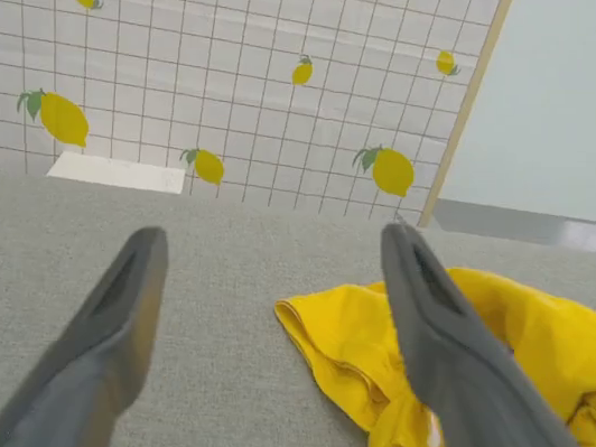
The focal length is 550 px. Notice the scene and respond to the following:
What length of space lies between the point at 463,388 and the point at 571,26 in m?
1.146

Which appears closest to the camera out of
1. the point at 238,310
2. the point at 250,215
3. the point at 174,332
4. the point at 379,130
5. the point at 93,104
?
the point at 174,332

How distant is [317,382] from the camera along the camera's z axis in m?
0.285

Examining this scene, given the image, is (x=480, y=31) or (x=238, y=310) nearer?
(x=238, y=310)

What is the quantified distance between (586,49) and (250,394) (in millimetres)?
1060

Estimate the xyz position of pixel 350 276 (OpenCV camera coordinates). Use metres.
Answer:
(0.037, 0.036, 0.387)

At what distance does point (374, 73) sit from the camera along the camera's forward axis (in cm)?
90.3

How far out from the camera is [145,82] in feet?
2.843

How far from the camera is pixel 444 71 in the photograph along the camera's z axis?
0.915 m

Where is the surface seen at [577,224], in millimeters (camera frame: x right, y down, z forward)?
(648, 1, 1308)

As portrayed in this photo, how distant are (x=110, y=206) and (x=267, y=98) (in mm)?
545

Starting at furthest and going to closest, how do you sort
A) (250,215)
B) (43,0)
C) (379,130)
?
(379,130) > (43,0) > (250,215)

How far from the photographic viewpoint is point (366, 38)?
0.873m

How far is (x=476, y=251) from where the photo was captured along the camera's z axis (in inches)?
18.62

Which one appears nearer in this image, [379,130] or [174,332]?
[174,332]

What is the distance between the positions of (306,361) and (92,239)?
0.168m

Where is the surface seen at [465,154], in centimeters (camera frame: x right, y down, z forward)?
(35.0, -14.7, 116.3)

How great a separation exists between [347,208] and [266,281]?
2.238ft

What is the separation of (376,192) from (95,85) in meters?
0.528

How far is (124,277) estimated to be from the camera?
90 mm

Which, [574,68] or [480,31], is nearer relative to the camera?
[480,31]

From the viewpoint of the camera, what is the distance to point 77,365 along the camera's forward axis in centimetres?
7.2

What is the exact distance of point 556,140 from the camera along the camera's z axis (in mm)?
1168
